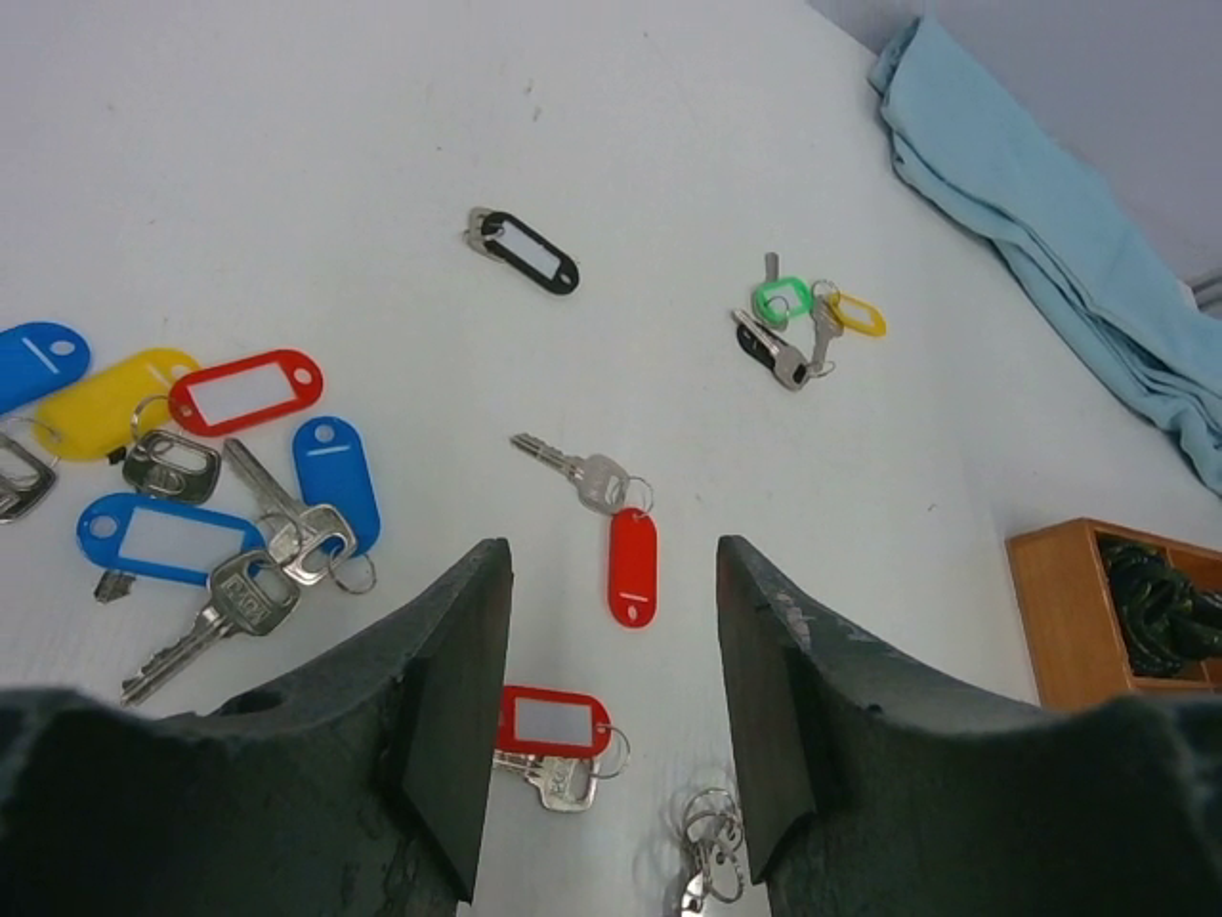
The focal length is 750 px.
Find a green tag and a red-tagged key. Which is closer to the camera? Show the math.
Green tag: at (778, 300), depth: about 40.5 cm
Red-tagged key: at (222, 400), depth: about 23.6 cm
Comparison: 23.6 < 40.5
Answer: red-tagged key
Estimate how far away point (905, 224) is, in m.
0.520
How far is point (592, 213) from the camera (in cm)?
35.9
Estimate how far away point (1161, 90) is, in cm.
63.6
